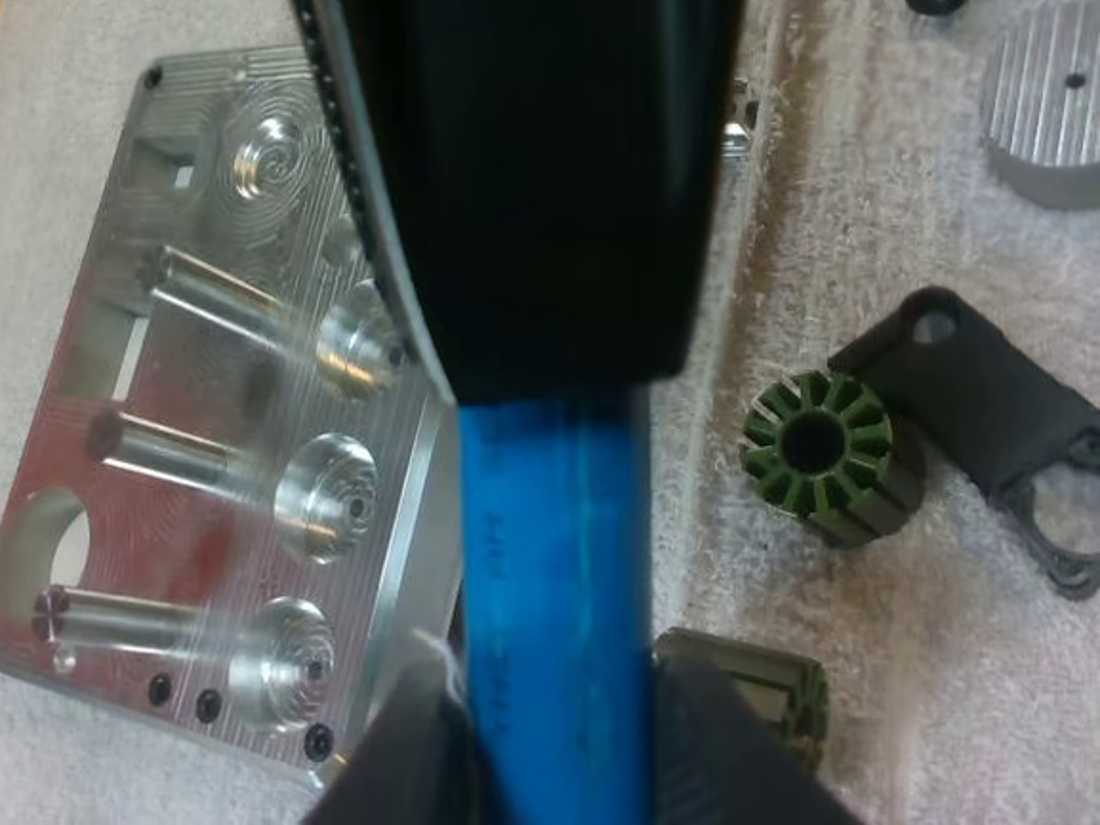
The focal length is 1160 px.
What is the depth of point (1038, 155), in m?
0.296
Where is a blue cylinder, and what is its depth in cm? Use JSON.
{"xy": [557, 578], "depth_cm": 8.1}
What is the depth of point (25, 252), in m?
0.557
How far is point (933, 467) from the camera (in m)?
0.313
